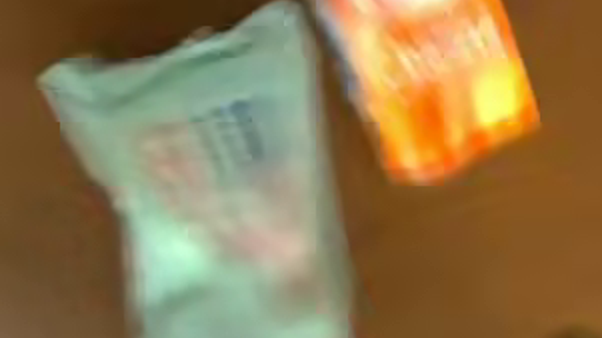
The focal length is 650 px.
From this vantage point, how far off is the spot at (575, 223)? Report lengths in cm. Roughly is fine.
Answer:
around 26 cm
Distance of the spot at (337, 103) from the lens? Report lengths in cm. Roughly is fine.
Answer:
around 22 cm
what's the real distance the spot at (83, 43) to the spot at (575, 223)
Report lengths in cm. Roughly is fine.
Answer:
around 19 cm
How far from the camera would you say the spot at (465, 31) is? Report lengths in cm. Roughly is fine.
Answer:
around 20 cm
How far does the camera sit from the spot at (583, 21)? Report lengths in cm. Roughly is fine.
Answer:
around 26 cm
